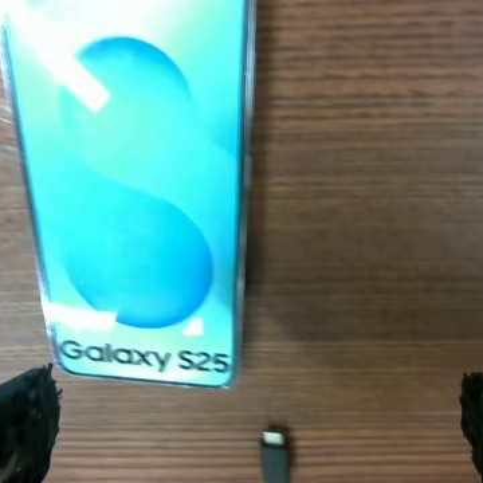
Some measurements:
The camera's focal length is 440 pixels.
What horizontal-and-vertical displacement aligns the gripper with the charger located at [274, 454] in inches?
0.1 to the right, then 3.5 down
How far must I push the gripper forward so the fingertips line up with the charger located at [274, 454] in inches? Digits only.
2.2
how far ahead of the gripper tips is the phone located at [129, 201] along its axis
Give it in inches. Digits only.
2.3
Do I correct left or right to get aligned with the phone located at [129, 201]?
left
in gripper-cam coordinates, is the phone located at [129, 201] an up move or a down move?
up
